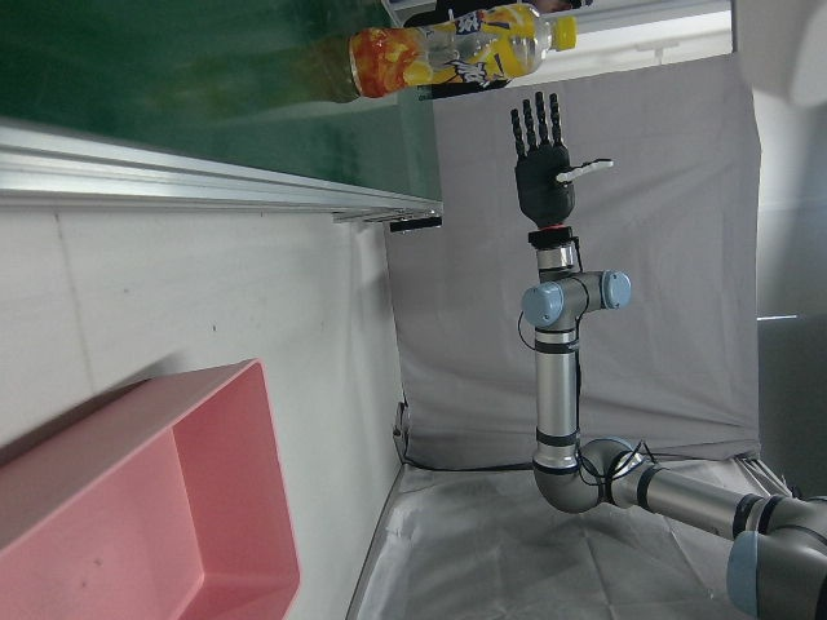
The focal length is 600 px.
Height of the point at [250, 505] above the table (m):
0.066
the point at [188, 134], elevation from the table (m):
0.203
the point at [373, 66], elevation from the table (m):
0.218
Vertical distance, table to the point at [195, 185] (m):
0.201
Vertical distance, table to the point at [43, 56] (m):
0.204
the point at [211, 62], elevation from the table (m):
0.203
